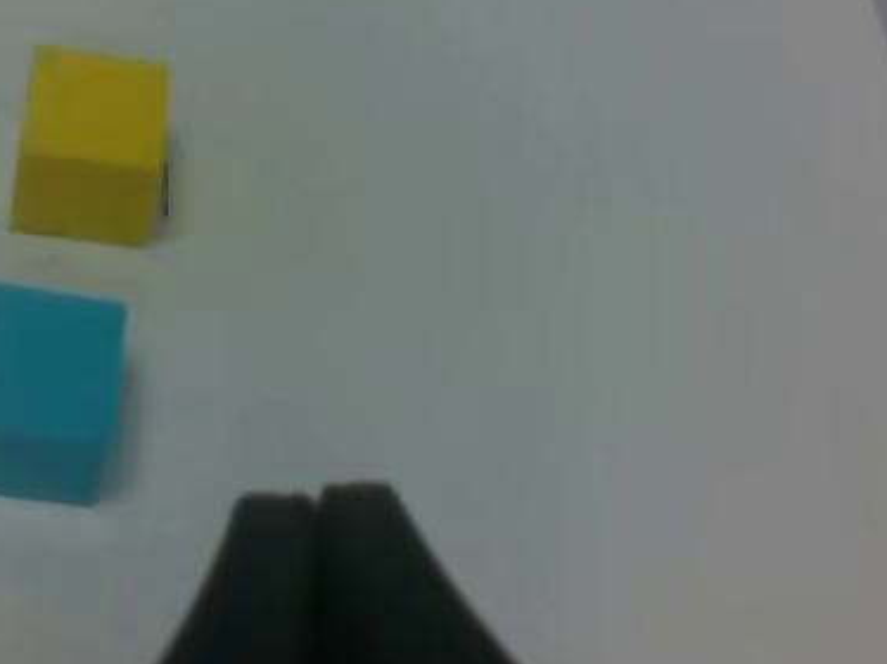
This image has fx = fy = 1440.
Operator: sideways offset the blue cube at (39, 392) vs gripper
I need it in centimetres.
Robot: left by 4.9 centimetres
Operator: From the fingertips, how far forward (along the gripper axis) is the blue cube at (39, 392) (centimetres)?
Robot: about 20.8 centimetres
